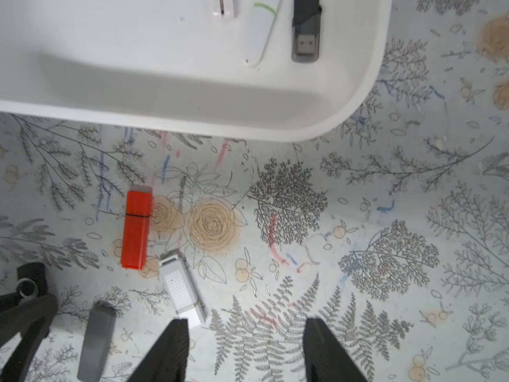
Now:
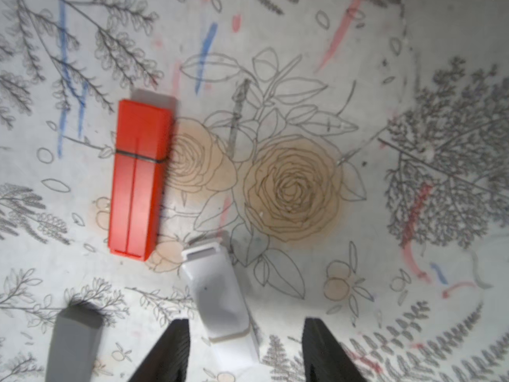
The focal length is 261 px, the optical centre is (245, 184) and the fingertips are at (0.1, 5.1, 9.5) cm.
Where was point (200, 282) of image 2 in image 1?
[169, 278]
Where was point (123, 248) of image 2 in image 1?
[128, 264]
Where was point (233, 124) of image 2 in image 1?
[180, 196]
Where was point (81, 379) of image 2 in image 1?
[101, 357]
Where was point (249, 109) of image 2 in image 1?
[187, 188]
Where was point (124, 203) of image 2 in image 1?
[129, 240]
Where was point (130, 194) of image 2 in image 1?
[132, 234]
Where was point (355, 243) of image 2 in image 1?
[247, 247]
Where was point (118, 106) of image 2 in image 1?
[127, 193]
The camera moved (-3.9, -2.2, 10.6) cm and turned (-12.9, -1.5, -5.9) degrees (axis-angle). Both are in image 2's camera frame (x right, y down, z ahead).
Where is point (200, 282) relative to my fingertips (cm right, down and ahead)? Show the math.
In image 1: (169, 278)
Lens distortion: small, but non-square pixels can throw off triangulation
Estimated depth ≈ 10.2 cm
Right of the camera ≈ -1.8 cm
Down from the camera ≈ 3.6 cm
From the fingertips = (right, down, depth) − fingertips = (-1.8, 3.6, 10.2) − (0.1, 5.1, 9.5) = (-1.9, -1.5, 0.7) cm
Between the fingers? maybe
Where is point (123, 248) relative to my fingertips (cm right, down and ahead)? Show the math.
In image 1: (128, 264)
Lens distortion: small, but non-square pixels can throw off triangulation
Estimated depth ≈ 10.0 cm
Right of the camera ≈ -4.7 cm
Down from the camera ≈ 2.3 cm
From the fingertips = (right, down, depth) − fingertips = (-4.7, 2.3, 10.0) − (0.1, 5.1, 9.5) = (-4.8, -2.8, 0.5) cm
Between the fingers? no
